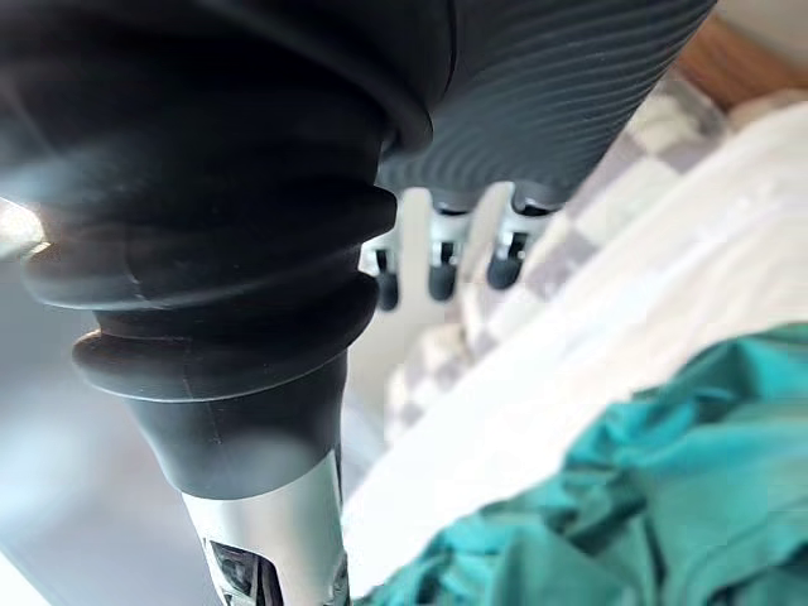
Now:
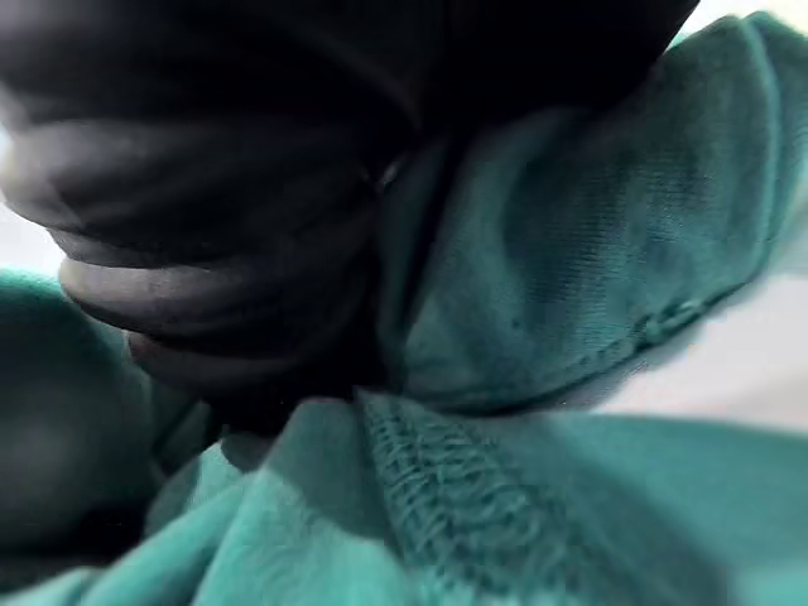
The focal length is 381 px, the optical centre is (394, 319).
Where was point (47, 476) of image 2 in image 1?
out of view
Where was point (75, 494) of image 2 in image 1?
out of view
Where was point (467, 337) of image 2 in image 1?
out of view
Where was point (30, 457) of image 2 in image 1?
out of view
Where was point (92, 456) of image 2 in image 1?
out of view
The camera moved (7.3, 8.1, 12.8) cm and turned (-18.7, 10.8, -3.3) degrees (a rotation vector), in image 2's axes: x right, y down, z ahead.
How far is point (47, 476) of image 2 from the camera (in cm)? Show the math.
In image 1: out of view, so can't triangulate
Depth ≈ 7.3 cm
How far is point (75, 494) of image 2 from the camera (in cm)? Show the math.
In image 1: out of view, so can't triangulate
Depth ≈ 7.6 cm
